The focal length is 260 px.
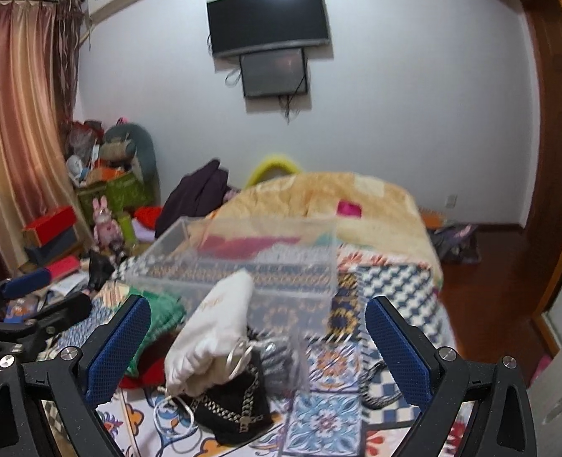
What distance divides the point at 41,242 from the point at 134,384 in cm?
105.5

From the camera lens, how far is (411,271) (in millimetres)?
347

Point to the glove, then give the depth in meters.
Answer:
[160, 314], 0.242 meters

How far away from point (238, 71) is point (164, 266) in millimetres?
1500

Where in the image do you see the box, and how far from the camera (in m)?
(247, 260), 0.420 m

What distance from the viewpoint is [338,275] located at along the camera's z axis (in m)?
0.367

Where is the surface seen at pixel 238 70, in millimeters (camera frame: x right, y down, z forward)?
(-252, -1010, 1412)

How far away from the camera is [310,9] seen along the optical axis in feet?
3.662

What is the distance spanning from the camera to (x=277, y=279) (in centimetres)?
37.1

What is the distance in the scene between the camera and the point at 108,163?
155.6 cm

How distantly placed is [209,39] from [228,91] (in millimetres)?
413

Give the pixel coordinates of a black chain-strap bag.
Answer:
[235,402]

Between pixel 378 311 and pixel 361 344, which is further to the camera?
pixel 361 344

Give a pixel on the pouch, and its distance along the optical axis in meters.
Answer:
(214, 335), 0.170 meters

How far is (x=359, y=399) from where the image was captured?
0.651ft

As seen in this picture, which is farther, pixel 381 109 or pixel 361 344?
pixel 381 109

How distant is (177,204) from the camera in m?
0.972

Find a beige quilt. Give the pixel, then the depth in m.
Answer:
(348, 197), 0.857 m

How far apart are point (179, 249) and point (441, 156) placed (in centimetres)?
174.1

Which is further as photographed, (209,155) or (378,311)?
(209,155)

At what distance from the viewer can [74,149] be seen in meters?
1.505

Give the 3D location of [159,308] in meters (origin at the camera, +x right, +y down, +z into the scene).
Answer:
(-0.129, 0.088, 0.248)
